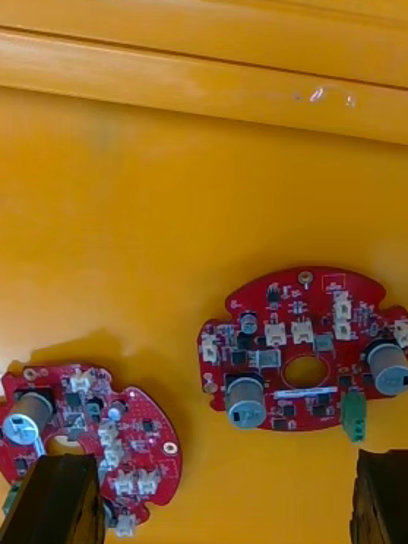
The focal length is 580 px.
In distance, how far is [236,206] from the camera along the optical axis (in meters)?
0.236

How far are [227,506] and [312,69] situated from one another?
23.0 cm

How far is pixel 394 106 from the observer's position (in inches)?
6.09

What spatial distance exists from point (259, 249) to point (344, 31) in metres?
0.112

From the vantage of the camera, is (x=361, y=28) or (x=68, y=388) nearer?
(x=361, y=28)

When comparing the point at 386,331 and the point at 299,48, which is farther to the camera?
the point at 386,331

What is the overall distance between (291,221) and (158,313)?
7.1 centimetres

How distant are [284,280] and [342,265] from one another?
0.031 metres

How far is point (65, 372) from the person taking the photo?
0.263 metres

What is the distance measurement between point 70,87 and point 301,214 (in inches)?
4.56

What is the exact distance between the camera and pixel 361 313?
24.1 cm

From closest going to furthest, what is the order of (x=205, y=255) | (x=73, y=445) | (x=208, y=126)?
(x=208, y=126) → (x=205, y=255) → (x=73, y=445)

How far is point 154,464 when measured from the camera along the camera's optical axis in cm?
27.3

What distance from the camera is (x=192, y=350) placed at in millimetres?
264

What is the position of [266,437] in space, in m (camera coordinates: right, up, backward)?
(0.030, -0.078, -0.285)

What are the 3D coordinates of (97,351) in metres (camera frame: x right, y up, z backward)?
(-0.047, -0.035, -0.265)

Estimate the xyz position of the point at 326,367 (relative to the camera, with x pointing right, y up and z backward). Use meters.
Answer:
(0.055, -0.042, -0.260)

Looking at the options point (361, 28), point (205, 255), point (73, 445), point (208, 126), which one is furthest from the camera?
point (73, 445)

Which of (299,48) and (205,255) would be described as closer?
(299,48)

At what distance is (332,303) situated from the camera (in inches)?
9.37

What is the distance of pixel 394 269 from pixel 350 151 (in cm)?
5.7

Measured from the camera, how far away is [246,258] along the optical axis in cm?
24.5

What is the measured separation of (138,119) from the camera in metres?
0.221
